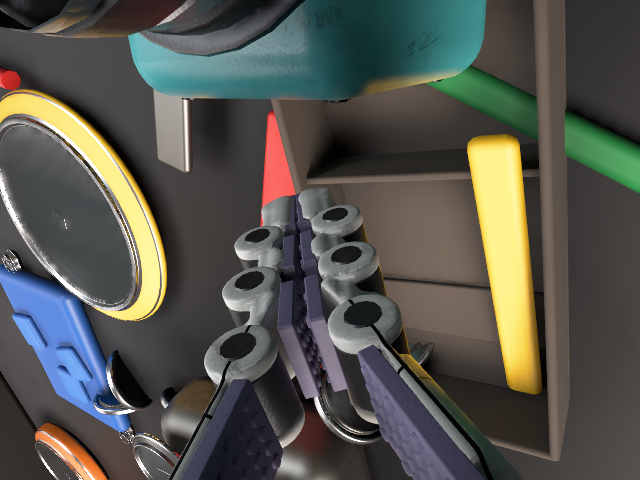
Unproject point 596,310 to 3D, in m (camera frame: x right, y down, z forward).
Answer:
(0.186, 0.047, 0.309)

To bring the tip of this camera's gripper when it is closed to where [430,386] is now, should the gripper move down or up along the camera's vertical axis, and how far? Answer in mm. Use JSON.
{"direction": "down", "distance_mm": 24}

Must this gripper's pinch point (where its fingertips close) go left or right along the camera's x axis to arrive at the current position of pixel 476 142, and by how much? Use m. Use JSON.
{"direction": "right", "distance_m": 0.082}

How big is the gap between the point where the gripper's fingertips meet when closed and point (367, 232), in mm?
223

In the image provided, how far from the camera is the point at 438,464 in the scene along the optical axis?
2.47 inches

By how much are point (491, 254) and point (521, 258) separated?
0.016 metres

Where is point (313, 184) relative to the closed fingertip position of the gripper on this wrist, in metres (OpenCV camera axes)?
(0.000, -0.040, 0.175)

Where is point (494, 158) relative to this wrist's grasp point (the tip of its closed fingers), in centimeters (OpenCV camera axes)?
(9.0, -4.1, 7.7)

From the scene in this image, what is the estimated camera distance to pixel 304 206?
0.146 metres

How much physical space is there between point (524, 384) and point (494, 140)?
0.670ft

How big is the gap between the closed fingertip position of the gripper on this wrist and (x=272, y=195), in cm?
25.6

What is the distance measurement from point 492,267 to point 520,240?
0.093 feet

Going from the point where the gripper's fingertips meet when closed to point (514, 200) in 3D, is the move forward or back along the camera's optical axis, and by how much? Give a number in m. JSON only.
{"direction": "forward", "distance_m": 0.088}

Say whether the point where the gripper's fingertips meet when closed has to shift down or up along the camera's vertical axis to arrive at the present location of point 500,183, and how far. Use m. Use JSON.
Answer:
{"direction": "up", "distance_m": 0.030}

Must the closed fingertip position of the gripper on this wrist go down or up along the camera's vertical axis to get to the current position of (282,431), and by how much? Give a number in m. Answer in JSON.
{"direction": "down", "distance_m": 0.039}

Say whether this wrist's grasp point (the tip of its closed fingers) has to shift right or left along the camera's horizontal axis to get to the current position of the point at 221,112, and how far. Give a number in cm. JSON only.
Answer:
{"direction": "left", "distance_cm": 8.2}

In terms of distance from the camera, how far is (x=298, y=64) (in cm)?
6.1

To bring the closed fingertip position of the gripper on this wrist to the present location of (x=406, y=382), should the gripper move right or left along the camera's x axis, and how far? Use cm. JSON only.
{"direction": "right", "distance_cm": 1.9}

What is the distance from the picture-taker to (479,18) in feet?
0.275

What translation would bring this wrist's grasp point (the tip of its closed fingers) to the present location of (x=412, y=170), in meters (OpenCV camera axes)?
(0.060, -0.043, 0.128)
